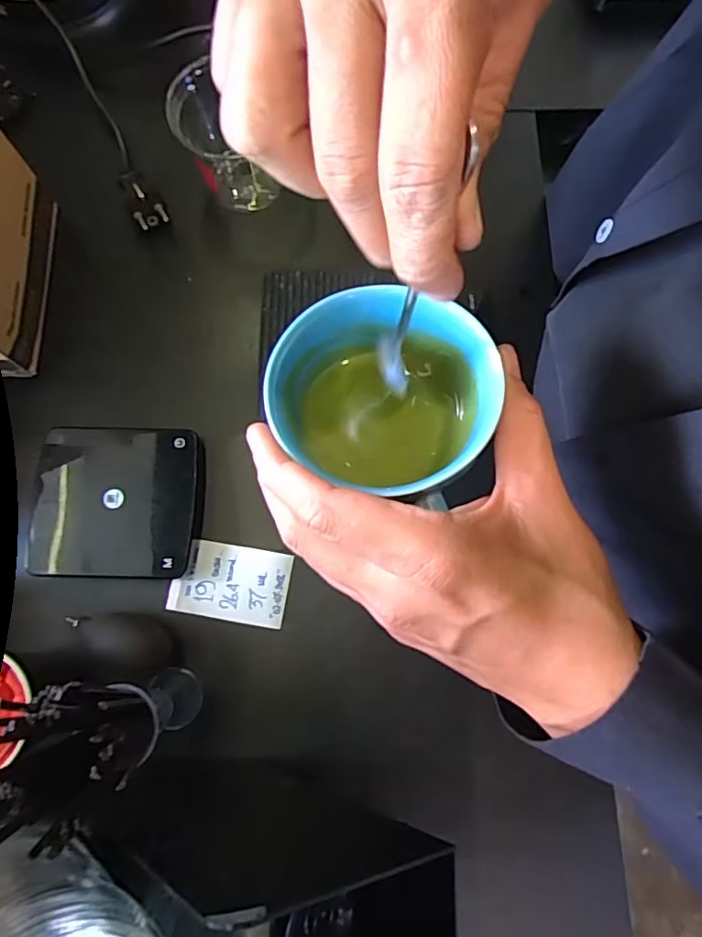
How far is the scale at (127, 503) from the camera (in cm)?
43.3
